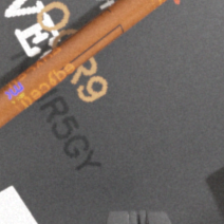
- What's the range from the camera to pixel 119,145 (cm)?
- Estimated at 13.6 cm.
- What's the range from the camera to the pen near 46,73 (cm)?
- Estimated at 12.0 cm.
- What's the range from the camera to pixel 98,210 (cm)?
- Estimated at 13.7 cm.
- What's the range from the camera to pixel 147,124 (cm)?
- Estimated at 13.7 cm.
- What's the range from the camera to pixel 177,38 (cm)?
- Estimated at 13.6 cm.
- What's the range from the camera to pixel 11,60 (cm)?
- Estimated at 12.6 cm.
